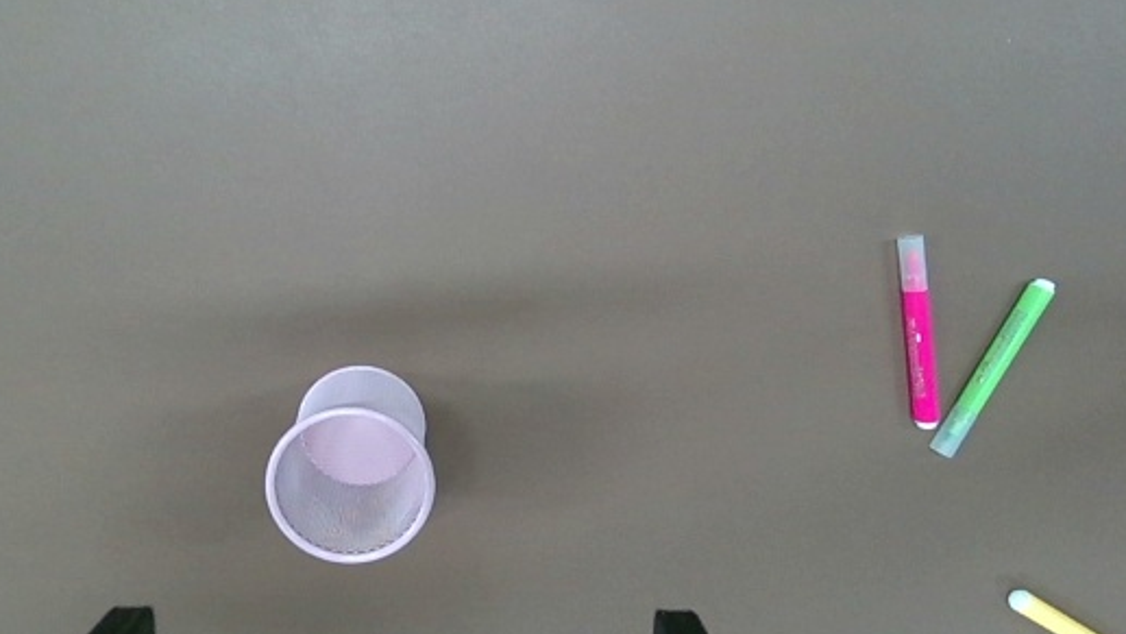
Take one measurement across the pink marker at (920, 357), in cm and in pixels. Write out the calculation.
Actual span ≈ 13.0 cm
Edge pixels: (910, 235), (927, 428)
Apparent span = √((927 - 910)² + (428 - 235)²) = 194 px
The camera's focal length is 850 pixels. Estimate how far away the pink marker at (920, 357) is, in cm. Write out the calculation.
Depth = focal length · actual span / apparent span = 850 · 13.0 / 194 = 57.0 cm
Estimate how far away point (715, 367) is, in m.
0.547
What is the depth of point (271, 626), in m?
0.572
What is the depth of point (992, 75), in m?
0.515
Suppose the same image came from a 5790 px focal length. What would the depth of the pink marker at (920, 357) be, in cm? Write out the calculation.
Depth = focal length · actual span / apparent span = 5790 · 13.0 / 194 = 388.0 cm
